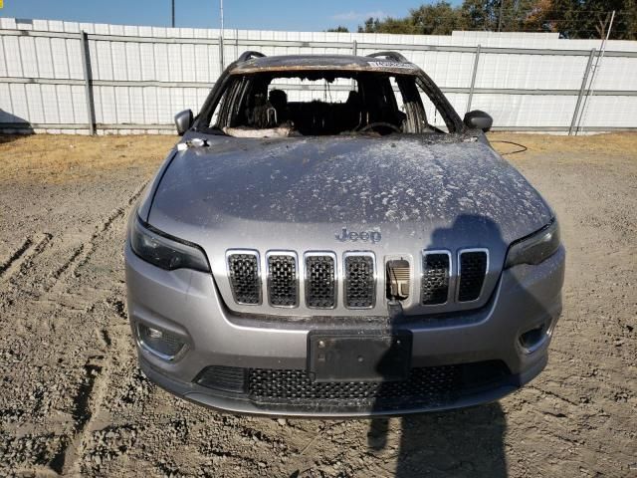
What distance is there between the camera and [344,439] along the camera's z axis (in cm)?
212

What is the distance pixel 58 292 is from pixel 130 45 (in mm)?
9277

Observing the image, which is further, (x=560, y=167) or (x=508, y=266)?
(x=560, y=167)

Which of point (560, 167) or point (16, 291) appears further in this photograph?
point (560, 167)

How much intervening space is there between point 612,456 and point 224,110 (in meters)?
3.02

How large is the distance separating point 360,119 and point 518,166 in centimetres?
568

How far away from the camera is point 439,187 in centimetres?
209

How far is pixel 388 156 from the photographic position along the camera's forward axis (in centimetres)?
249

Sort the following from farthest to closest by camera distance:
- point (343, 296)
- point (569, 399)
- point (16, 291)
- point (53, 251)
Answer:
1. point (53, 251)
2. point (16, 291)
3. point (569, 399)
4. point (343, 296)

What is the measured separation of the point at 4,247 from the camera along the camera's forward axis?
165 inches

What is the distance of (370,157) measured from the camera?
247 centimetres

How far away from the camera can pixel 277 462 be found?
1987mm

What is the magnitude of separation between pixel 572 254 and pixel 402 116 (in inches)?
83.4

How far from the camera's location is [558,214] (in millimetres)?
5496

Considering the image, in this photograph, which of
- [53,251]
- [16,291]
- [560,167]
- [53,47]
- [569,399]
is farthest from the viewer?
[53,47]

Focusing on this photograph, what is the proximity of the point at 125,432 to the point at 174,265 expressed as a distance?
878 millimetres

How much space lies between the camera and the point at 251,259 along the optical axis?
1726mm

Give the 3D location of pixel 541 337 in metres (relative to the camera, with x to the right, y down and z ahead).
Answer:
(0.94, 0.41, 2.00)

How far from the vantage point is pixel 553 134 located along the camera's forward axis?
13.1 metres

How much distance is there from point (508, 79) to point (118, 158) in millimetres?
9773

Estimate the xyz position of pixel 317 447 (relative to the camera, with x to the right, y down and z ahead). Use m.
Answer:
(-0.01, 0.91, 2.08)

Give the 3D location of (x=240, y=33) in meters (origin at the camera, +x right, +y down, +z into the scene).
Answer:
(-1.87, -4.91, 11.41)

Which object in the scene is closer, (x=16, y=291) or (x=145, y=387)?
(x=145, y=387)
